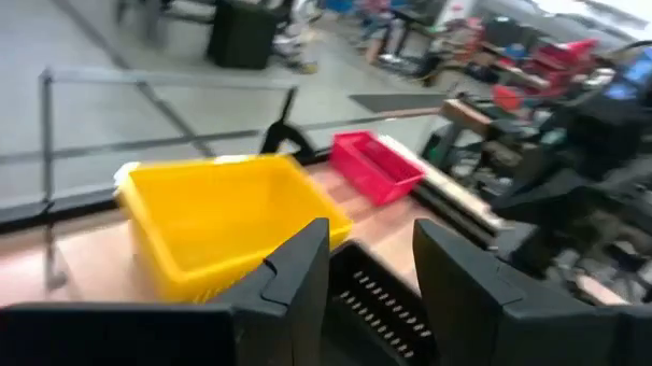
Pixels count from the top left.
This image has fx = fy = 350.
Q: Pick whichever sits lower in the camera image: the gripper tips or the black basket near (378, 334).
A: the black basket near (378, 334)
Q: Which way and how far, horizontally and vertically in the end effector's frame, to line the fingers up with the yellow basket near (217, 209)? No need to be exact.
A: left by 5 inches, down by 3 inches
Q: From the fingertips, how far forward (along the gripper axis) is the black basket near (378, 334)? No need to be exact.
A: 6 inches
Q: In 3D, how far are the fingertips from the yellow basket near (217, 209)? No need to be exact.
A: 10 inches
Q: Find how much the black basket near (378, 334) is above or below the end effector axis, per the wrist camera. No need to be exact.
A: down by 7 inches
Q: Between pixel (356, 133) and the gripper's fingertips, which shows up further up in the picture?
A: pixel (356, 133)
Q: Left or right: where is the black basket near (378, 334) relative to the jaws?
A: right
